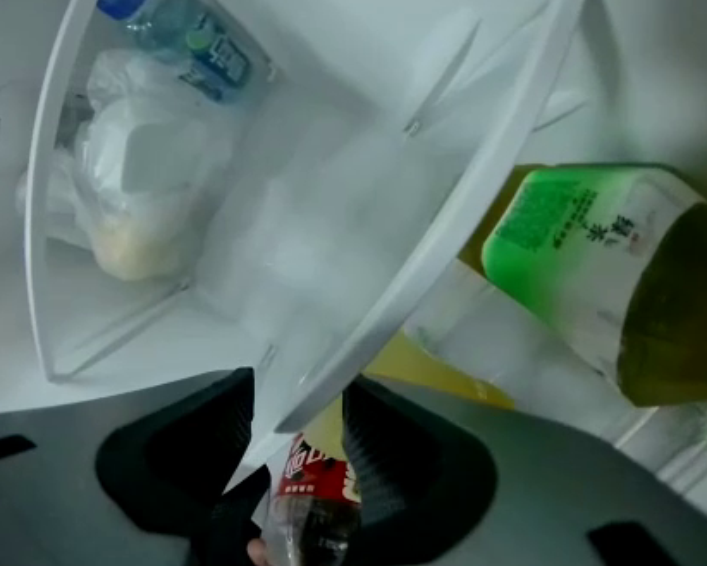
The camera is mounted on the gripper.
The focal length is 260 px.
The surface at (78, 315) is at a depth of 22.8 centimetres.
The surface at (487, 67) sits 10.5 centimetres from the camera.
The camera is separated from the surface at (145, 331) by 29.6 centimetres.
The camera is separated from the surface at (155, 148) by 16.4 centimetres.
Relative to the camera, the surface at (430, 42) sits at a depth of 10.6 centimetres.
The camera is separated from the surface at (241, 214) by 35.6 centimetres.
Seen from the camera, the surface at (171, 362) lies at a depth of 29.4 centimetres.
